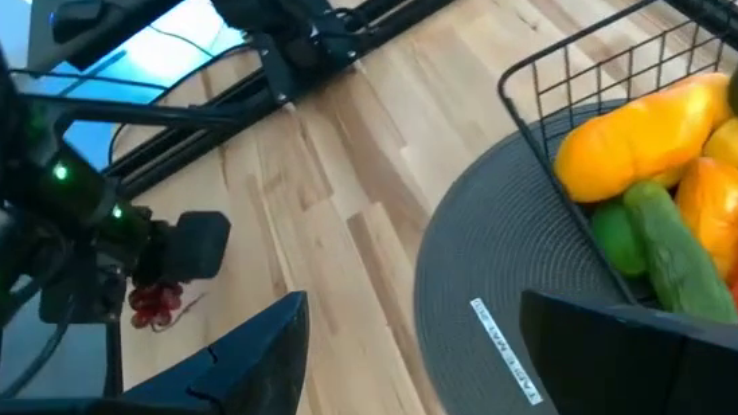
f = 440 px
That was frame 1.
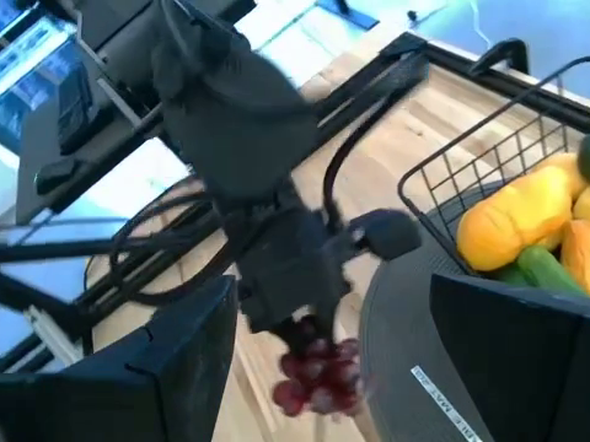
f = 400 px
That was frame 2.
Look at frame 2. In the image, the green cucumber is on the right.
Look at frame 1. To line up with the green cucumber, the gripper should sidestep right.
